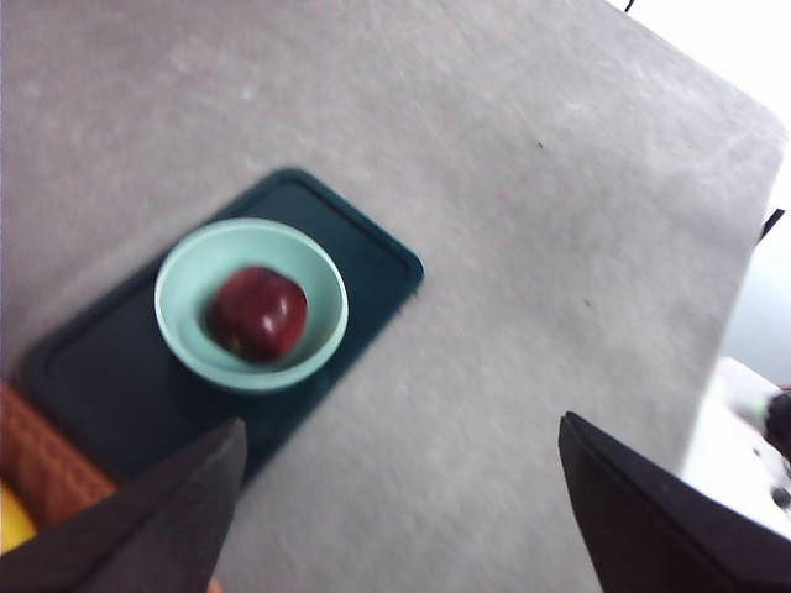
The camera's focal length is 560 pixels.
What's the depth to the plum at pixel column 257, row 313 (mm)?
372 mm.
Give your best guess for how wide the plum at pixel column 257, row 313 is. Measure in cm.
6.4 cm.
